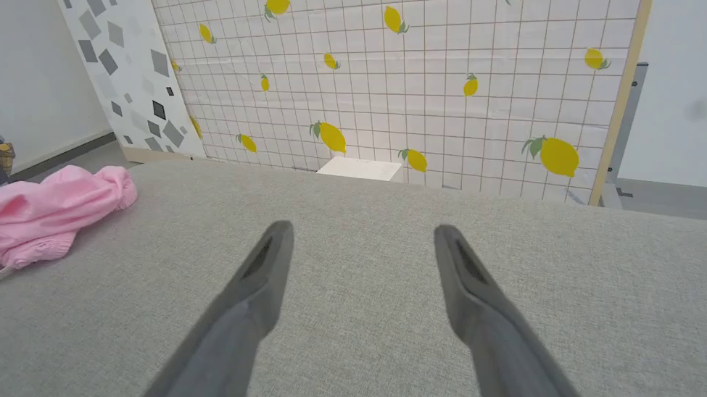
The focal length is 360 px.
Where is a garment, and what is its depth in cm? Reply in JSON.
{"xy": [14, 229], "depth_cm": 34.5}
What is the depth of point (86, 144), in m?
1.816
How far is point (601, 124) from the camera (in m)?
0.716
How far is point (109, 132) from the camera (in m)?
1.896
